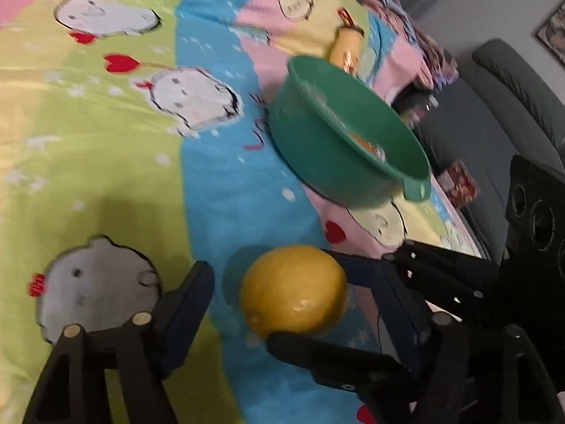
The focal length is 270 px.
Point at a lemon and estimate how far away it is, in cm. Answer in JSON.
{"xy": [294, 289], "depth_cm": 11.9}
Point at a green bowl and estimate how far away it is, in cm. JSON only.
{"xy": [316, 111], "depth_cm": 20.6}
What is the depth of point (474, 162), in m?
0.73
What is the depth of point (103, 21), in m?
0.21
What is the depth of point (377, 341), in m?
0.18
